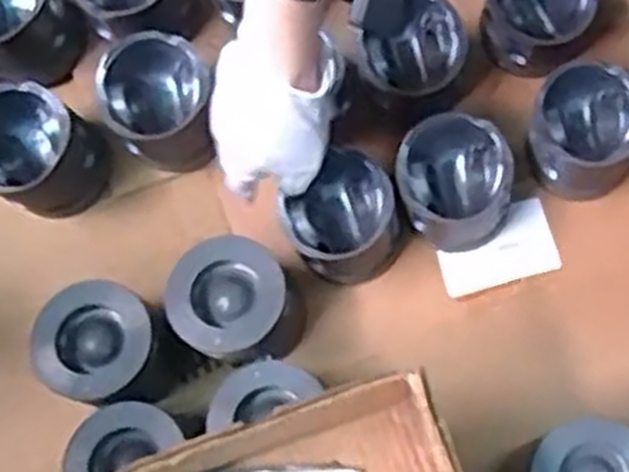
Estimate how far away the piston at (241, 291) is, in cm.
69.1
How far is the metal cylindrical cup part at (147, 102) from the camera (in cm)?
72.0
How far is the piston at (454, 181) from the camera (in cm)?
71.4
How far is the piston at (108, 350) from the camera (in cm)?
67.3
